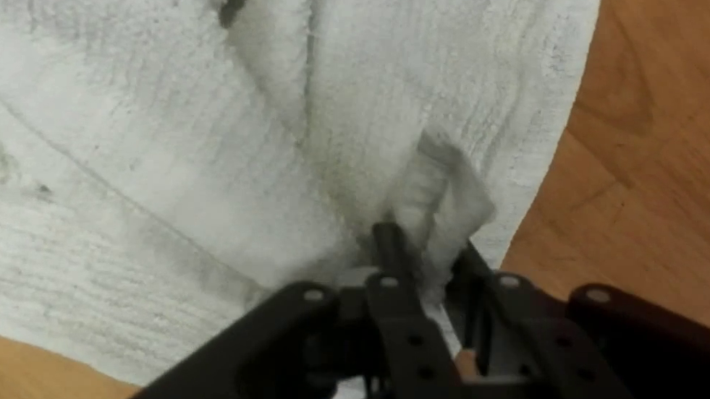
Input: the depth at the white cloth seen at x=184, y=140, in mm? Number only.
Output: 156
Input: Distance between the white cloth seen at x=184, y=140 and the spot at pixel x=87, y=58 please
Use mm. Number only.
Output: 36
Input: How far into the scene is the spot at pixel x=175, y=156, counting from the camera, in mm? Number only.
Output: 158
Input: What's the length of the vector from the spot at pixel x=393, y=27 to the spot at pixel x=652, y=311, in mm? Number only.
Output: 118
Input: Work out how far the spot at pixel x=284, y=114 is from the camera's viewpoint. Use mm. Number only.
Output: 182
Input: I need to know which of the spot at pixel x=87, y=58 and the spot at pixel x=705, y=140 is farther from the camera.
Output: spot at pixel x=705, y=140
